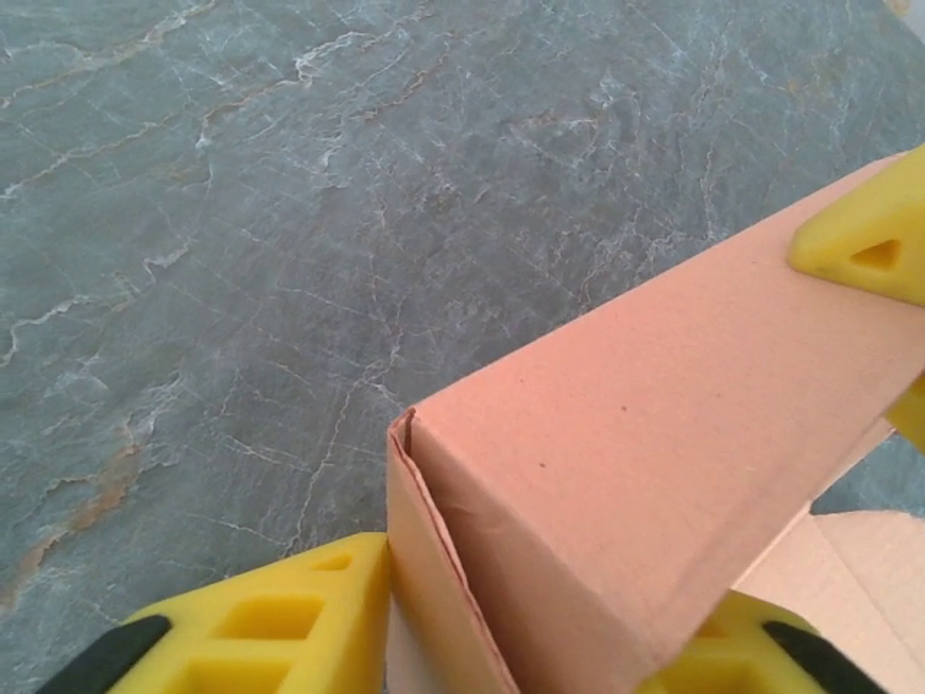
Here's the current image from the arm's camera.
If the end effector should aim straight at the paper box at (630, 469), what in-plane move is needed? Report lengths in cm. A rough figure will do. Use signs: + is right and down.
(2, -3)
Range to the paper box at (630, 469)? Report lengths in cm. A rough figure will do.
6
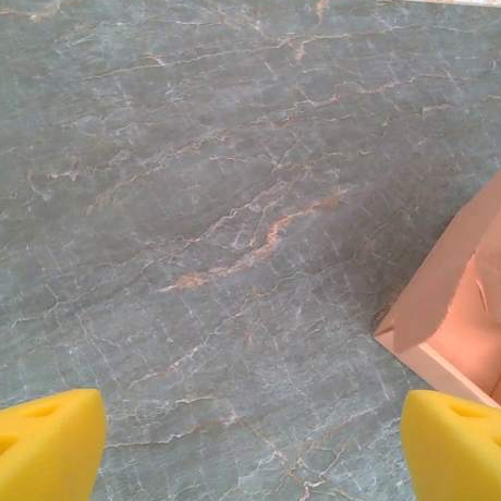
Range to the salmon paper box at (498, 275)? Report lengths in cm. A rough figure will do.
22
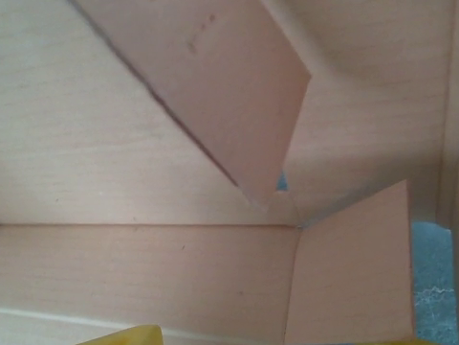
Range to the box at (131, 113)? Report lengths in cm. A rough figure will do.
10
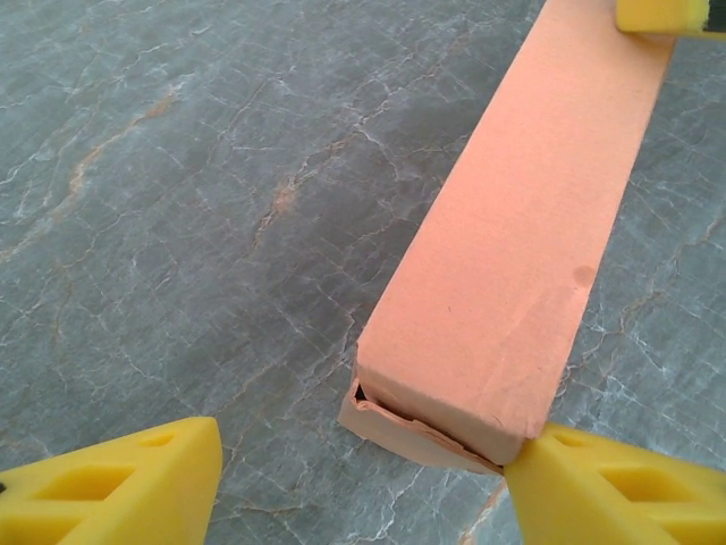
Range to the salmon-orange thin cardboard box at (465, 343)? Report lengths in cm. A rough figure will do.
9
